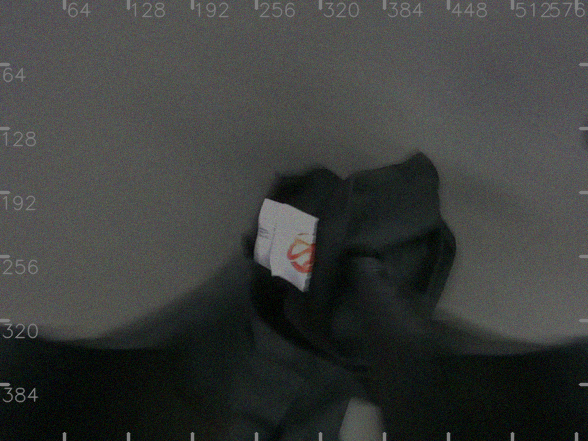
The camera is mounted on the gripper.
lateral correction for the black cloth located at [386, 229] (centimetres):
6.2 to the right
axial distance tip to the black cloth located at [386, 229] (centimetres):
8.1
